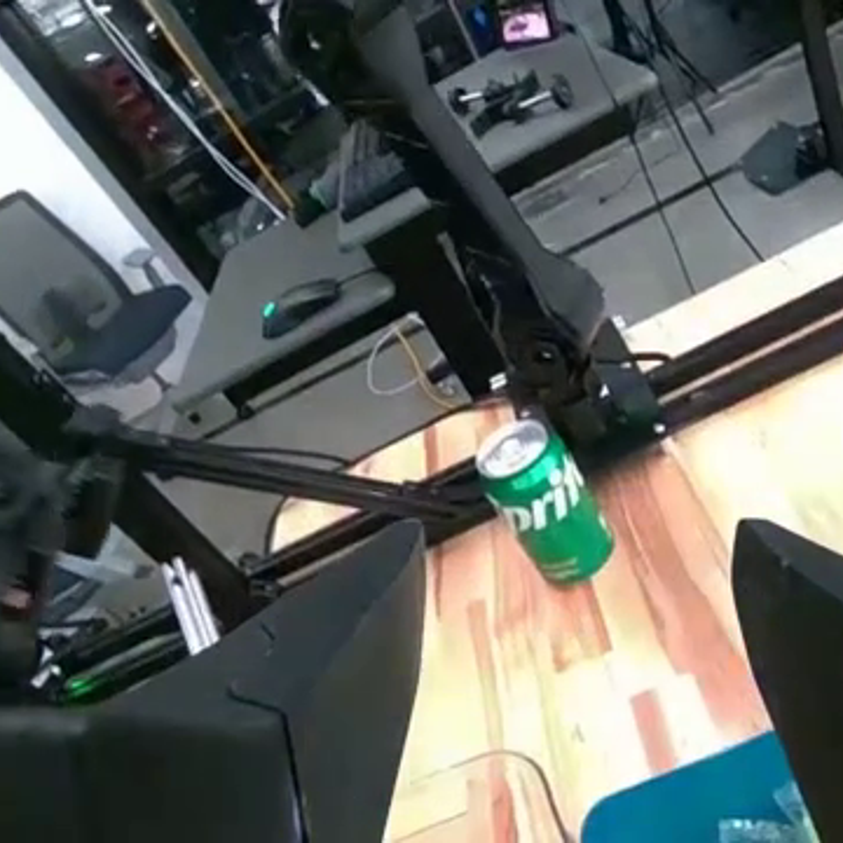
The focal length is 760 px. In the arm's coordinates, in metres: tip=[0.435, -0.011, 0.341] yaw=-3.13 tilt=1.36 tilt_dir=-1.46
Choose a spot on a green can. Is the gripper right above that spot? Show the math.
Green can: at (537, 490)
Spot straight below the gripper: below the image
Error right in the image ≈ -0.105 m
Error up in the image ≈ 0.323 m
Image right, in the arm's axes = (cos(yaw), sin(yaw)) = (cos(-3.13), sin(-3.13)) = (-1.000, -0.012)
Image up, in the arm's axes = (-sin(yaw), cos(yaw)) = (0.012, -1.000)
Move = error right · image right + error up · image up = -0.105 · (-1.000, -0.012) + 0.323 · (0.012, -1.000) = (0.109, -0.322) m
Goal = tip + move = (0.435, -0.011) + (0.109, -0.322) = (0.544, -0.333) m
Length of the move = √(0.109² + (-0.322)²) = 0.340 m
Lined up (within 0.02 m)? 0.340 ≥ 0.02, so no
